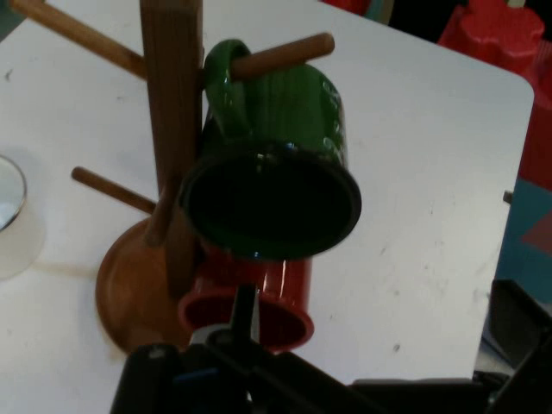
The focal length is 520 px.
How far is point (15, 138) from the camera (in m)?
0.539
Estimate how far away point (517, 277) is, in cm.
113.2
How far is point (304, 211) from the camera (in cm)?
28.6
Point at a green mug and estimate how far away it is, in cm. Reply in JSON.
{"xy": [271, 193], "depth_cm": 29.0}
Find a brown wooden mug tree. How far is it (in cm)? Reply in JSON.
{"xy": [147, 271], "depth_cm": 45.9}
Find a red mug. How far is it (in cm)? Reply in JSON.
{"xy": [282, 282], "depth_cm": 34.2}
